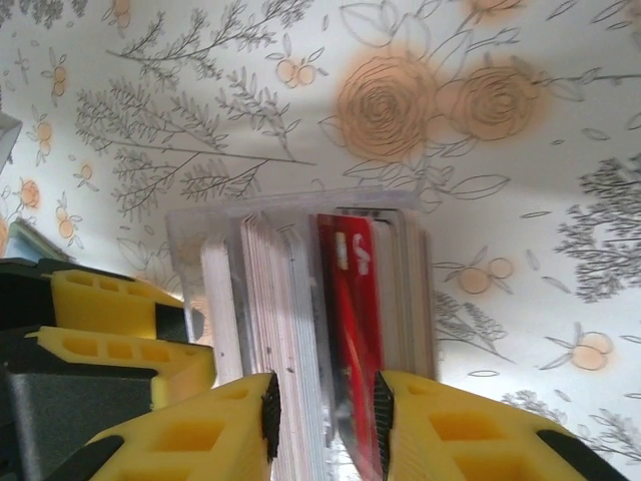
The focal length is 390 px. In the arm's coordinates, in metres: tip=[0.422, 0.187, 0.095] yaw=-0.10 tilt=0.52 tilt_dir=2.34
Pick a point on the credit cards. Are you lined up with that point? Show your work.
Credit cards: pixel (346, 302)
Spot straight below the gripper: (350, 362)
Error right in the image ≈ -0.004 m
Error up in the image ≈ 0.016 m
Image right, in the arm's axes = (cos(yaw), sin(yaw)) = (cos(-0.10), sin(-0.10)) = (0.995, -0.100)
Image up, in the arm's axes = (-sin(yaw), cos(yaw)) = (0.100, 0.995)
Move = error right · image right + error up · image up = -0.004 · (0.995, -0.100) + 0.016 · (0.100, 0.995) = (-0.002, 0.016) m
New position = tip + move = (0.422, 0.187) + (-0.002, 0.016) = (0.420, 0.203) m
Length of the move = √((-0.002)² + 0.016²) = 0.016 m
Lined up (within 0.02 m)? 0.016 < 0.02, so yes
